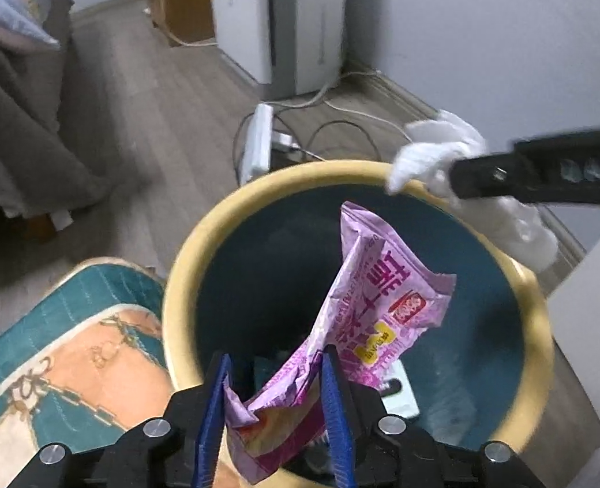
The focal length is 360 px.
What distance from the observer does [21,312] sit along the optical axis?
0.467m

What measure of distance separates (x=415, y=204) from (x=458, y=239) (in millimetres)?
47

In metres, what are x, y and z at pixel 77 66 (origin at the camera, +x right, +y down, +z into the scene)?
(-0.938, -0.795, 1.170)

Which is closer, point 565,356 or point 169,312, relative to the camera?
point 169,312

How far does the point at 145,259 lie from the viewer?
0.544 metres

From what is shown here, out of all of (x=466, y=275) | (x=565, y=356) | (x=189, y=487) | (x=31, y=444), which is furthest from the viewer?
(x=565, y=356)

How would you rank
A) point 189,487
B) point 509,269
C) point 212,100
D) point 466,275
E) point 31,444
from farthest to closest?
point 212,100 → point 466,275 → point 509,269 → point 31,444 → point 189,487

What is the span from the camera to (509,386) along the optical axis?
19.4 cm

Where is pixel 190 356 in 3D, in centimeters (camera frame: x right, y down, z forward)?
(-6.0, 6.1, 18.1)

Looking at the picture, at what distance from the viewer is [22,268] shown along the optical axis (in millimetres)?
523

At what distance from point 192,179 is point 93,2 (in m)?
2.603

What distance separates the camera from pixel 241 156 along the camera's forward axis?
2.340 ft

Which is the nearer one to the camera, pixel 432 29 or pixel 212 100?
pixel 432 29

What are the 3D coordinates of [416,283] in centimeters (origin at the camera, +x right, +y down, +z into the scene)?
(4.6, 1.5, 13.4)

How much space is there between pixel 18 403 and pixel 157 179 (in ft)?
1.845

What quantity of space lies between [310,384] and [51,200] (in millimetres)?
619

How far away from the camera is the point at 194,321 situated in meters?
0.204

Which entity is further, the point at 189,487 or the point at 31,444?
the point at 31,444

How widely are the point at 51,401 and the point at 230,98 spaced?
33.86 inches

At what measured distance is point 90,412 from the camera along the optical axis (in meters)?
0.177

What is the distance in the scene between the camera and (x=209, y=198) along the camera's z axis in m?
0.634

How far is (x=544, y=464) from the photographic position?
341 mm

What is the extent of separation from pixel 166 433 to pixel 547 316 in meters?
0.243
